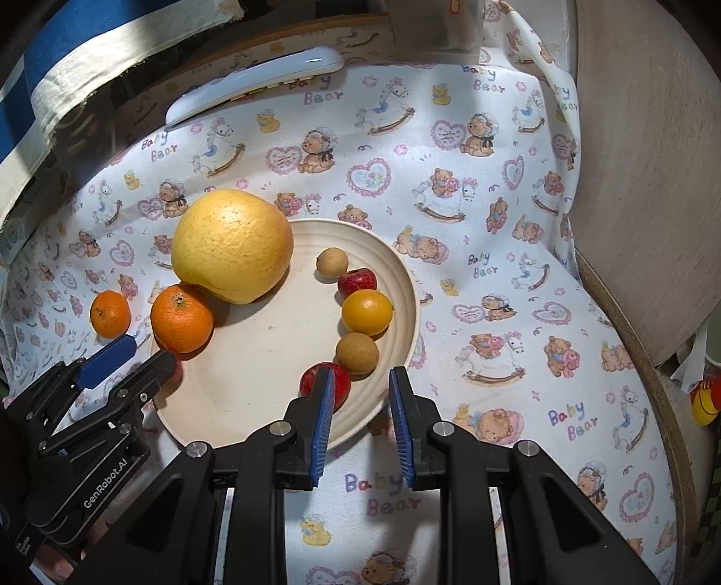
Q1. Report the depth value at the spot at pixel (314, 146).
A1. I'd say 19 centimetres.

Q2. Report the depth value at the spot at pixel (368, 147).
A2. I'd say 20 centimetres.

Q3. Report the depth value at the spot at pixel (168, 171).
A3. I'd say 18 centimetres.

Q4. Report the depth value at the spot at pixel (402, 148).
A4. I'd say 20 centimetres.

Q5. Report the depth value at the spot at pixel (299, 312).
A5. I'd say 20 centimetres.

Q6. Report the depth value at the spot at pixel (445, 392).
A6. I'd say 16 centimetres.

